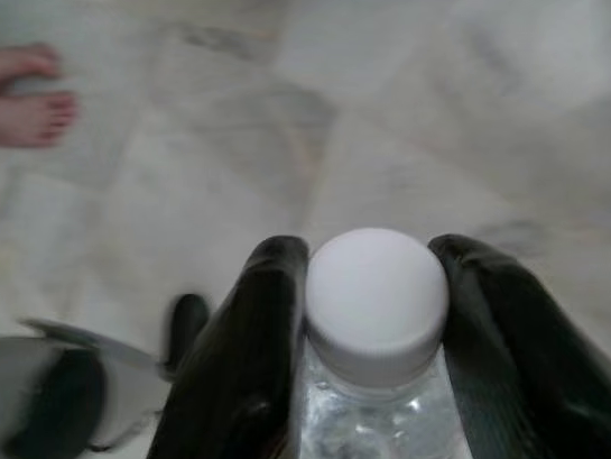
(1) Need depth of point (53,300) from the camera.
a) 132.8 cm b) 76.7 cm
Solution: b
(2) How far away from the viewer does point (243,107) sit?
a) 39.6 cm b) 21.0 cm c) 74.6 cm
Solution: c
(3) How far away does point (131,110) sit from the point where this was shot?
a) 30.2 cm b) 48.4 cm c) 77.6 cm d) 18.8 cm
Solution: c
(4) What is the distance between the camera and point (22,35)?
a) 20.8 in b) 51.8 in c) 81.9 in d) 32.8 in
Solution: d
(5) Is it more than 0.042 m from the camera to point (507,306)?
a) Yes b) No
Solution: a
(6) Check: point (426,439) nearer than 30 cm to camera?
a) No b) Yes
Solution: b
